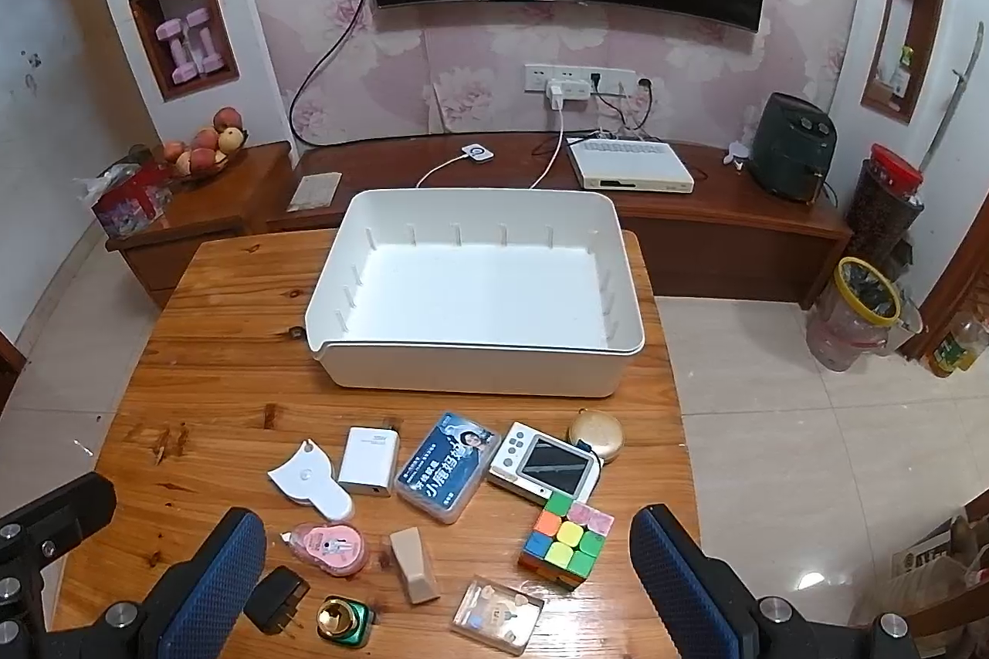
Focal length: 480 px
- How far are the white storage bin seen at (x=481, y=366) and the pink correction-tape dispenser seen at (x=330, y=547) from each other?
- 20.2 centimetres
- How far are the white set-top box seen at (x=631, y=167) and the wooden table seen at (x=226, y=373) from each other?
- 109.8 centimetres
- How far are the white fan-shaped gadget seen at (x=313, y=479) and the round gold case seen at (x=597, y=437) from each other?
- 25.5 centimetres
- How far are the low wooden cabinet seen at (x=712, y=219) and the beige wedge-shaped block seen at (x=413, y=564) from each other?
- 117.3 centimetres
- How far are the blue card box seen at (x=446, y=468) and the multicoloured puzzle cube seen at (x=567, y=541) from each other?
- 11.7 centimetres
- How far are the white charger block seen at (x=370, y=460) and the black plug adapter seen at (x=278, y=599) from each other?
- 14.4 centimetres
